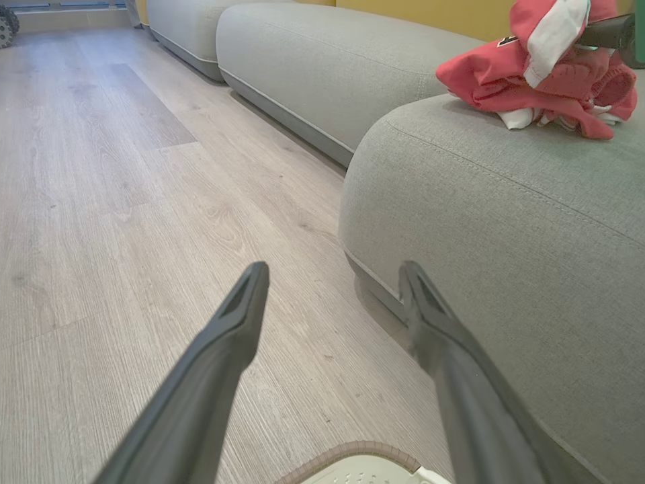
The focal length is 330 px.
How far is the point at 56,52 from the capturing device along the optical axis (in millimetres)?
1985

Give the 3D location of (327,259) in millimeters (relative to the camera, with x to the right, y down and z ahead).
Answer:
(10, 36, 713)

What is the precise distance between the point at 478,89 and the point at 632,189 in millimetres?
200

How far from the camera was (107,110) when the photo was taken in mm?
1295

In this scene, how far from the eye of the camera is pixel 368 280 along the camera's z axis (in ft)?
1.80

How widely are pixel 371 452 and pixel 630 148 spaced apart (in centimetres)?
42.3

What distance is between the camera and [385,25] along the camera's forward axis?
101.2 centimetres

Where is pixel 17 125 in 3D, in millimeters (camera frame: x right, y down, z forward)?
(-1073, -410, 1152)

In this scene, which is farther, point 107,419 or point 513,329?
point 107,419

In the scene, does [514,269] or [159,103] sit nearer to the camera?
[514,269]

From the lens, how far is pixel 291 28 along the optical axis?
3.256 feet

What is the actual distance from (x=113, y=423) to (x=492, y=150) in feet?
1.94

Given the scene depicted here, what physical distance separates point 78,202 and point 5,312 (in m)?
0.34

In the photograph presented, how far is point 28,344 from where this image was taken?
1.741ft

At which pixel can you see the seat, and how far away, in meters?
[553, 222], 0.296 meters

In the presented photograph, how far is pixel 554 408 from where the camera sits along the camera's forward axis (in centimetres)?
33.1

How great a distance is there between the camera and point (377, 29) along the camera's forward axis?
3.061 ft

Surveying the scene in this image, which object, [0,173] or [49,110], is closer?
[0,173]
